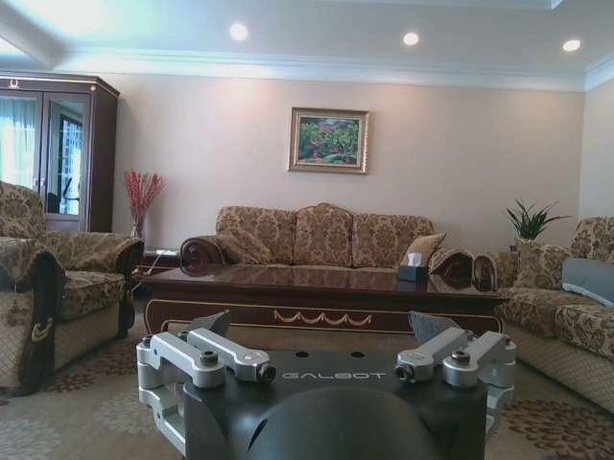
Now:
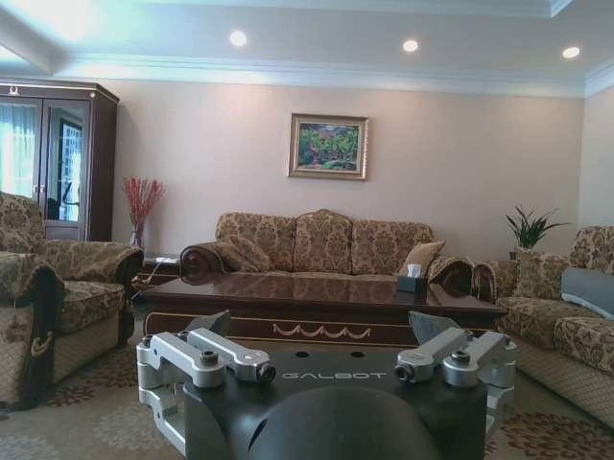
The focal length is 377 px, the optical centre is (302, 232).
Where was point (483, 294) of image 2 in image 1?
[483, 285]
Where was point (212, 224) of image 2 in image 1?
[212, 217]
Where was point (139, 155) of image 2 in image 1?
[139, 149]
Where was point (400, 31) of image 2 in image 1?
[401, 24]
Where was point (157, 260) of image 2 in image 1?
[158, 252]
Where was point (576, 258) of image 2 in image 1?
[576, 249]
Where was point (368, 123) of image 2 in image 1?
[369, 117]
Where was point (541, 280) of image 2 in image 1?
[542, 270]
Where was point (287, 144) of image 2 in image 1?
[287, 138]
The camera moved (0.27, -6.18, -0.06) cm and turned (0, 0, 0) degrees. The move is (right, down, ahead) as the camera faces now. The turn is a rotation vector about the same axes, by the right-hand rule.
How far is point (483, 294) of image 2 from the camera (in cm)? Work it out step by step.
Match in image 1: (483, 285)
Lens distortion: small
Without the rotation = (483, 285) rotated by (0, 0, 0) degrees = (483, 285)
Parallax in y = 285 − 294 = -9 px, too small to triangulate
Depth by eye ≈ 271.6 cm
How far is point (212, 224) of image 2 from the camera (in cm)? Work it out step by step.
Match in image 1: (212, 217)
Lens distortion: small
Without the rotation = (212, 217) rotated by (0, 0, 0) degrees = (212, 217)
Parallax in y = 217 − 224 = -7 px, too small to triangulate
Depth by eye ≈ 383.0 cm
